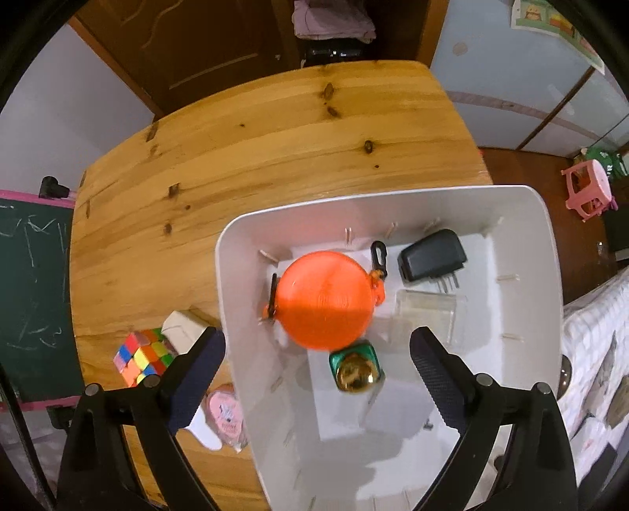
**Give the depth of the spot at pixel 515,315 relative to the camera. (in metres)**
0.165 m.

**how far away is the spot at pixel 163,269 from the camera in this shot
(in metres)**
0.237 m.

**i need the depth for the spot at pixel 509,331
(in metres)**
0.173 m.

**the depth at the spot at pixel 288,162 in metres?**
0.238 m.

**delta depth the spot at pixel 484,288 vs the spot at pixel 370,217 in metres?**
0.032 m.

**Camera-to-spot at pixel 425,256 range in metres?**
0.184 m.

